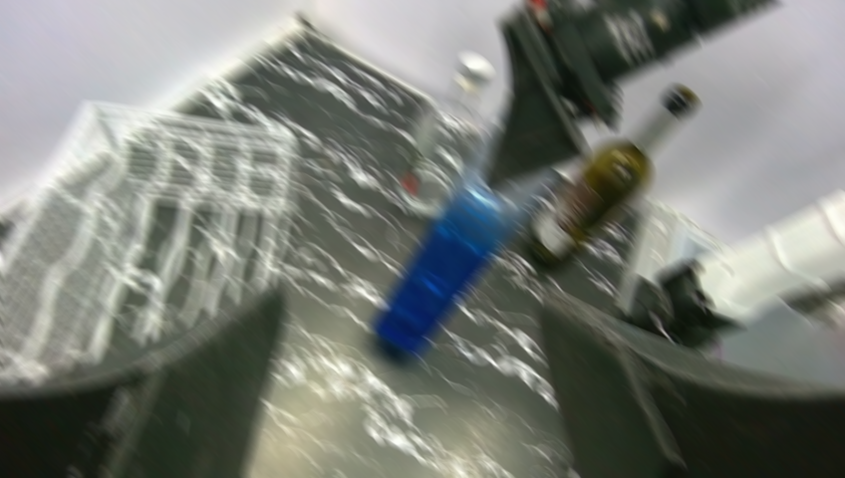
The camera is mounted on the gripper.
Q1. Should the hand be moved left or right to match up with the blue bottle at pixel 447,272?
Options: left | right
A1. right

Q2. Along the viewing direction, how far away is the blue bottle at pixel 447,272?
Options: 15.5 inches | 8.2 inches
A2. 15.5 inches

